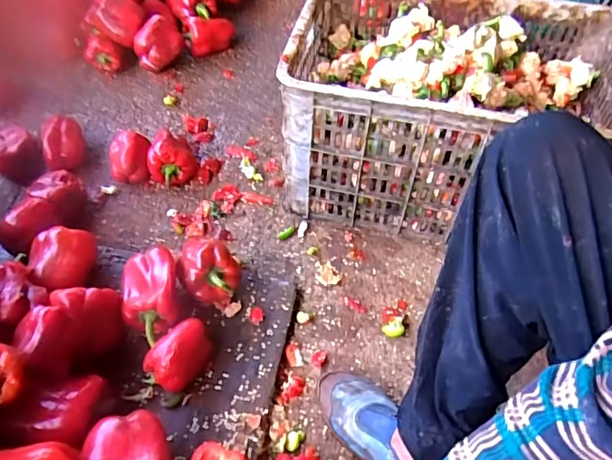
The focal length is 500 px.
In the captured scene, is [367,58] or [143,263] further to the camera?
[367,58]

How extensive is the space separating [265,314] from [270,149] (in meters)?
0.402

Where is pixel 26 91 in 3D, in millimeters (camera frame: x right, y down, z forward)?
(-623, -308, 1120)

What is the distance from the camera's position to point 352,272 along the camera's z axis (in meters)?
0.852

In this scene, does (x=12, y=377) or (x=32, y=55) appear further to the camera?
(x=32, y=55)

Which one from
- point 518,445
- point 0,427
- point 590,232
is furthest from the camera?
point 0,427

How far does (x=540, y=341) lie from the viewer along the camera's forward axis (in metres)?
0.491

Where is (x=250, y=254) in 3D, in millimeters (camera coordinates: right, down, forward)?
(-97, 43, 872)

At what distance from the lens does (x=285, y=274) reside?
33.21 inches

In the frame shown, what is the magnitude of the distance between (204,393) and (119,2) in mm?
954

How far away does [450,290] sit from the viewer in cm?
54.8

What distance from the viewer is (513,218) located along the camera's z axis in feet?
1.514

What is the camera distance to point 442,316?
555 mm

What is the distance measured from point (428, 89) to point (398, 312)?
347 mm

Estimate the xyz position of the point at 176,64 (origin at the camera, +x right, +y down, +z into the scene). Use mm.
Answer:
(-323, -411, 1253)

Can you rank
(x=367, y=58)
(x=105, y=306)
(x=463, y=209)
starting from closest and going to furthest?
(x=463, y=209) < (x=105, y=306) < (x=367, y=58)

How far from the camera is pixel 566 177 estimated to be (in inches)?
17.12

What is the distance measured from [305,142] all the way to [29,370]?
1.585ft

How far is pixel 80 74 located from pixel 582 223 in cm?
112.6

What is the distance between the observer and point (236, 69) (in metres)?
1.249

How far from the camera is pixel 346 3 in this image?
0.953m

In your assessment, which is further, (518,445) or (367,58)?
(367,58)

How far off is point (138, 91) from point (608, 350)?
1102mm
